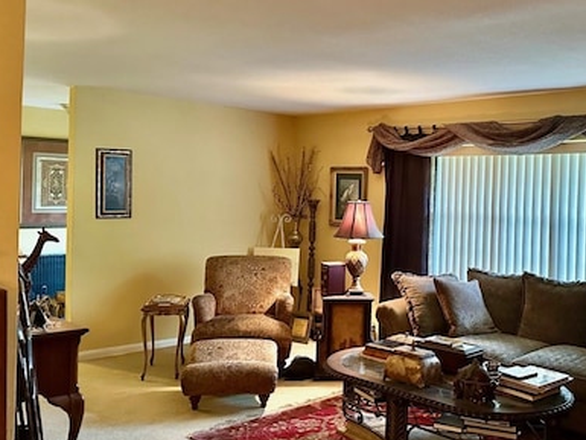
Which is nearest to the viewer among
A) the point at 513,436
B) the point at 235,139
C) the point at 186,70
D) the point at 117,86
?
the point at 513,436

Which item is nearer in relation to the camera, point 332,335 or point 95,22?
point 95,22

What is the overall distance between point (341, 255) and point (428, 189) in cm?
130

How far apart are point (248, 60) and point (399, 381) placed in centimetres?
218

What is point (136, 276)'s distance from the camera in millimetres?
6303

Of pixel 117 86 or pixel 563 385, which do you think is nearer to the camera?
pixel 563 385

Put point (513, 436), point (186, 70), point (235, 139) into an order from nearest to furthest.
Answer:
point (513, 436) → point (186, 70) → point (235, 139)

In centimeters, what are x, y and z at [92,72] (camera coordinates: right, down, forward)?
(-147, -109, 511)

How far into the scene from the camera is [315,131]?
23.0ft

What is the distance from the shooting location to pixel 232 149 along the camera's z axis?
270 inches

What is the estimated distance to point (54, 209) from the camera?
8.01 m

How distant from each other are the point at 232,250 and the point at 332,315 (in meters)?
1.96

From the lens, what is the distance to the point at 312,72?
4578 millimetres

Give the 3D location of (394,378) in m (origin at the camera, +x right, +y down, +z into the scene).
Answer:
(0.55, 0.85, 3.55)

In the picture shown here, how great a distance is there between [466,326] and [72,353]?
272 cm

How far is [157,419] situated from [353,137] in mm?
3363

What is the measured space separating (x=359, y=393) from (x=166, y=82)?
292cm

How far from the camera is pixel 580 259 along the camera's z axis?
498 centimetres

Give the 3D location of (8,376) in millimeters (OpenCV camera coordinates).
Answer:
(-1125, 625, 2824)

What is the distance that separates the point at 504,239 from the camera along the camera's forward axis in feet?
18.1

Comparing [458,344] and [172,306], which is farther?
[172,306]

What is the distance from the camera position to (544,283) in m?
4.81

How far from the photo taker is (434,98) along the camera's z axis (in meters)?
5.54
